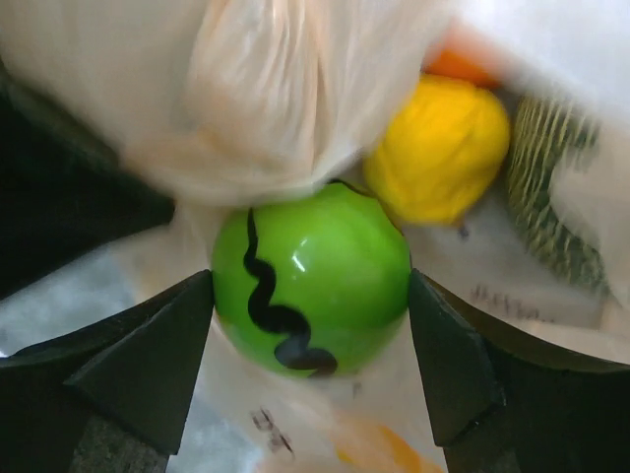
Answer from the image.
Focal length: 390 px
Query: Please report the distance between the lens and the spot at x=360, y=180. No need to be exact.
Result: About 19 cm from the camera.
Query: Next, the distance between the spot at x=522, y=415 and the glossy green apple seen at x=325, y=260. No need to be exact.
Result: Roughly 7 cm.
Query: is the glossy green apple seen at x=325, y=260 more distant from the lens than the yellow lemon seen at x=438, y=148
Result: no
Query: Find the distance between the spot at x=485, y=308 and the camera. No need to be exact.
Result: That's 21 cm.
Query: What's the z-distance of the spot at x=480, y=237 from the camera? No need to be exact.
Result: About 21 cm.
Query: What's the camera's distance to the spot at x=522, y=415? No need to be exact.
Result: It's 6 cm away.
